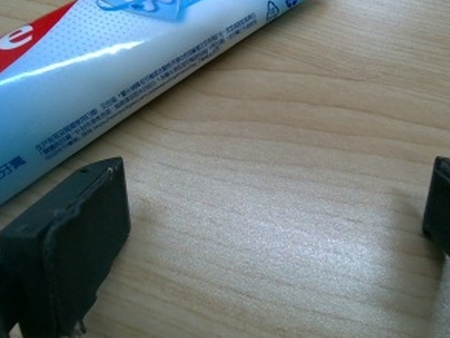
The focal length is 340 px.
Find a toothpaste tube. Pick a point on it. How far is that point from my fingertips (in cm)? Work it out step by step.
Where the fingertips would meet: at (272, 172), depth ≈ 11.2 cm
Toothpaste tube: at (74, 53), depth ≈ 9.6 cm
Forward = object depth - fingertip depth = 9.6 - 11.2 = -1.6 cm
Right of the fingertips ≈ -5.8 cm
Down from the fingertips ≈ -3.5 cm
Total distance = √(forward² + right² + down²) = √((-1.6)² + (-5.8)² + (-3.5)²) = 7.0 cm
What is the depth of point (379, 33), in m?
0.137
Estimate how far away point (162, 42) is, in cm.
10.6
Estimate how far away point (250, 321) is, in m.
0.090
